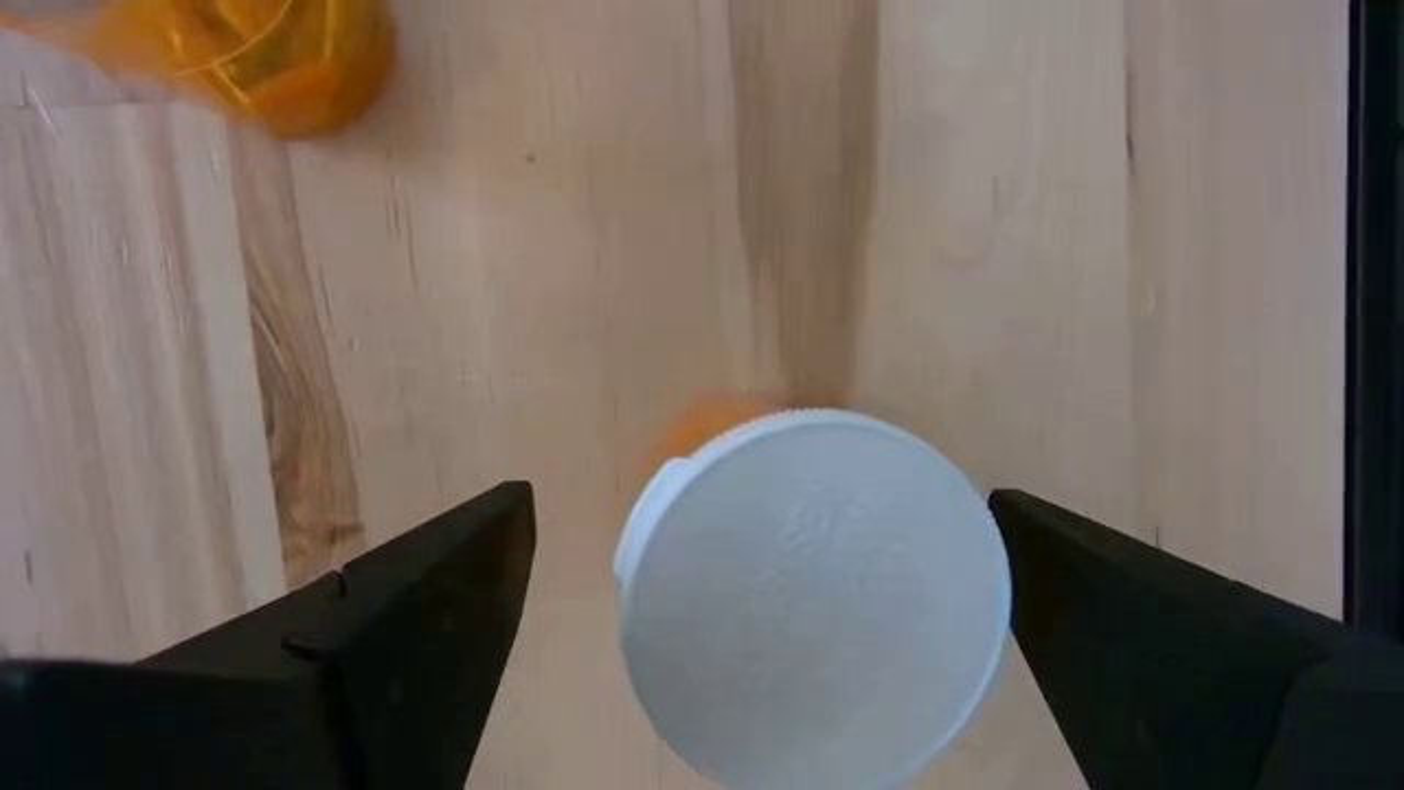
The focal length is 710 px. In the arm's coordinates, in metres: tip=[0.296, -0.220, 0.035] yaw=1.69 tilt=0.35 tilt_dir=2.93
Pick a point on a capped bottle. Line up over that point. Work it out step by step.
Capped bottle: at (812, 591)
Spot straight below the gripper: (772, 525)
Error right in the image: about -0.002 m
Error up in the image: about -0.002 m
Image right, in the arm's axes = (cos(yaw), sin(yaw)) = (cos(1.69), sin(1.69)) = (-0.119, 0.993)
Image up, in the arm's axes = (-sin(yaw), cos(yaw)) = (-0.993, -0.119)
Move = error right * image right + error up * image up = -0.002 * (-0.119, 0.993) + (-0.002) * (-0.993, -0.119) = (0.002, -0.002) m
Target = tip + move = (0.296, -0.220) + (0.002, -0.002) = (0.298, -0.222) m
Length of the move = sqrt(0.002^2 + (-0.002)^2) = 0.003 m
Lined up before moving (within 0.02 m)? 0.003 < 0.02, so yes
